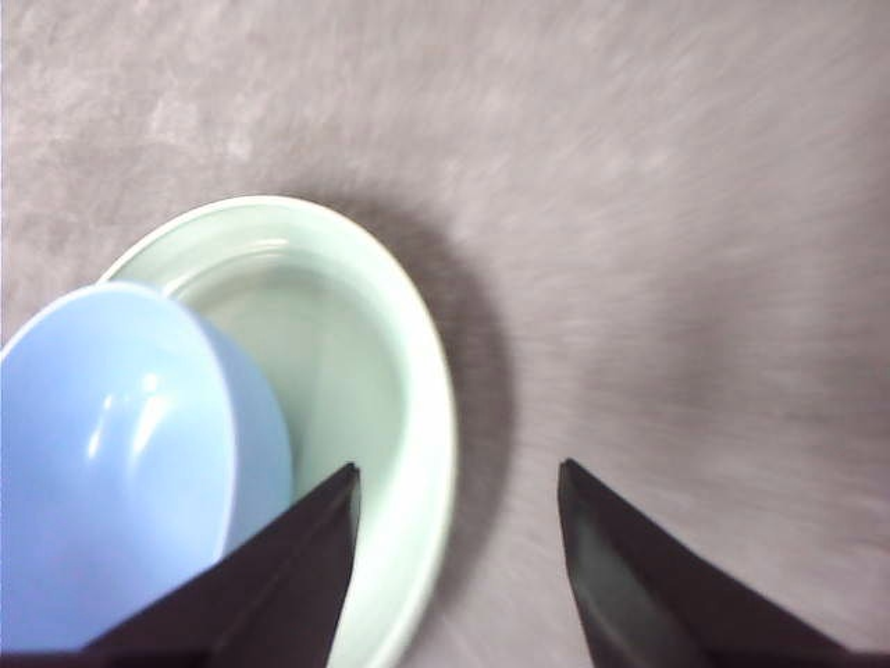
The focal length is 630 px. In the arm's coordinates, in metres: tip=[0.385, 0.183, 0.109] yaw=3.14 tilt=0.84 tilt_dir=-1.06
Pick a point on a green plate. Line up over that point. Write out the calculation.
Green plate: pixel (419, 377)
Where the gripper would land: (581, 508)
Offset right in the picture ≈ -0.047 m
Offset up in the picture ≈ 0.041 m
Picture right, in the arm's axes = (cos(yaw), sin(yaw)) = (cos(3.14), sin(3.14)) = (-1.000, 0.002)
Picture up, in the arm's axes = (-sin(yaw), cos(yaw)) = (-0.002, -1.000)
Move = offset right · picture right + offset up · picture up = -0.047 · (-1.000, 0.002) + 0.041 · (-0.002, -1.000) = (0.047, -0.041) m
Target = tip + move = (0.385, 0.183) + (0.047, -0.041) = (0.432, 0.142) m
Distance to move = √(0.047² + (-0.041)²) = 0.062 m
Lined up before the move (within 0.02 m)? 0.062 ≥ 0.02, so no
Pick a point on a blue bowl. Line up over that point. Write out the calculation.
Blue bowl: pixel (118, 446)
Where the gripper would land: (581, 508)
Offset right in the picture ≈ -0.175 m
Offset up in the picture ≈ 0.025 m
Picture right, in the arm's axes = (cos(yaw), sin(yaw)) = (cos(3.14), sin(3.14)) = (-1.000, 0.002)
Picture up, in the arm's axes = (-sin(yaw), cos(yaw)) = (-0.002, -1.000)
Move = offset right · picture right + offset up · picture up = -0.175 · (-1.000, 0.002) + 0.025 · (-0.002, -1.000) = (0.175, -0.025) m
Target = tip + move = (0.385, 0.183) + (0.175, -0.025) = (0.560, 0.158) m
Distance to move = √(0.175² + (-0.025)²) = 0.177 m
Lined up before the move (within 0.02 m)? 0.177 ≥ 0.02, so no
